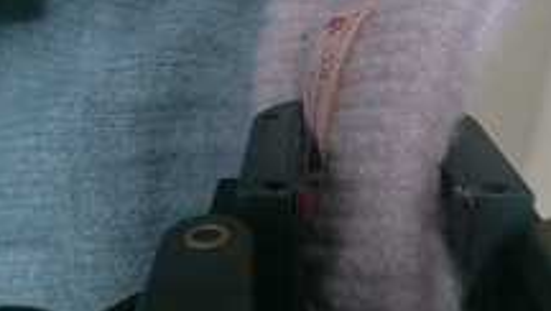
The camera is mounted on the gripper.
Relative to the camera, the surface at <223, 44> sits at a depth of 12 centimeters.
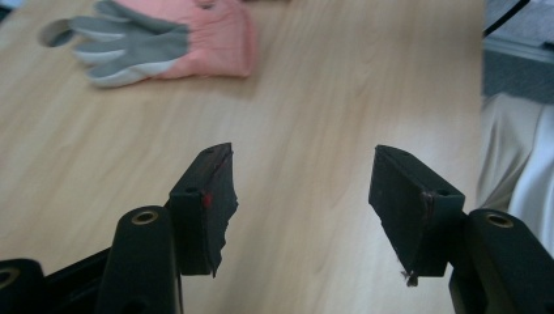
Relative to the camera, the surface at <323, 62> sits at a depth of 33 centimeters.
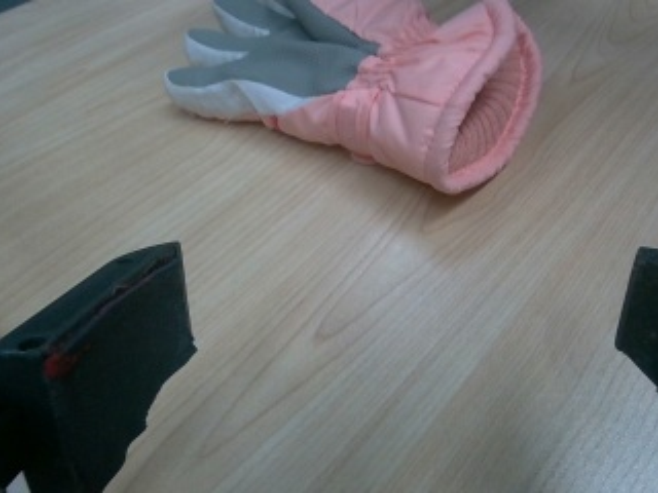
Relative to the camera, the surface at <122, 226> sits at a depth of 21 centimeters.
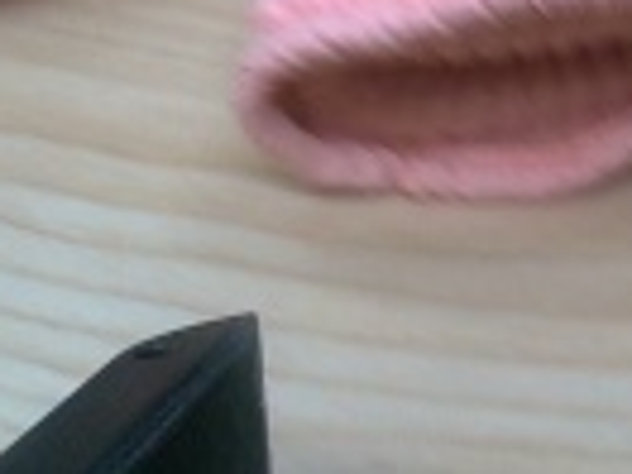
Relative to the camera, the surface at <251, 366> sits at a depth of 10 centimeters.
